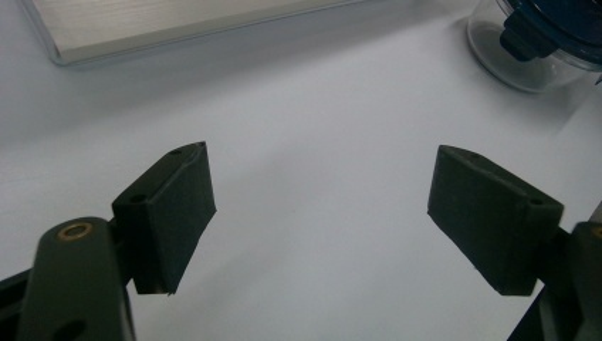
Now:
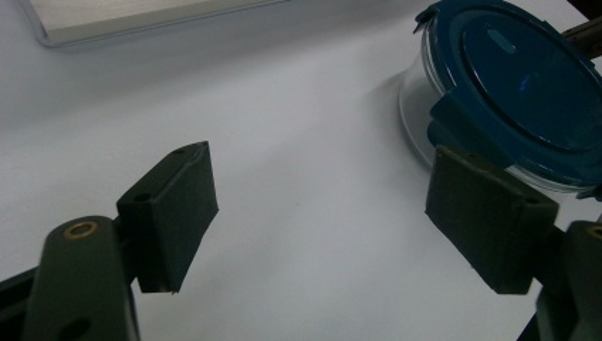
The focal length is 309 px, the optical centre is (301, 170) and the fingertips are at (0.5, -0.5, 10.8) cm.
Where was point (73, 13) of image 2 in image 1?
[84, 34]
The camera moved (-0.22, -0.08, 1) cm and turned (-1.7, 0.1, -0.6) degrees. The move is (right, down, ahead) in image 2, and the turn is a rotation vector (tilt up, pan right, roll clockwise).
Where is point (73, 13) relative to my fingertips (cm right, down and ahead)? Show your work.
In image 1: (84, 34)
Lens distortion: small
Corrected for the turn = (84, 34) rotated by (1.7, -0.1, 0.6) degrees = (82, 20)
Shift in x = 82 - 73 = 9 px, too small to triangulate
Depth ≈ 17.7 cm
Right of the camera ≈ -13.2 cm
Down from the camera ≈ -9.1 cm
Offset = (right, down, depth) - fingertips = (-13.2, -9.1, 17.7) - (0.5, -0.5, 10.8) = (-13.7, -8.6, 6.9) cm
Between the fingers? no
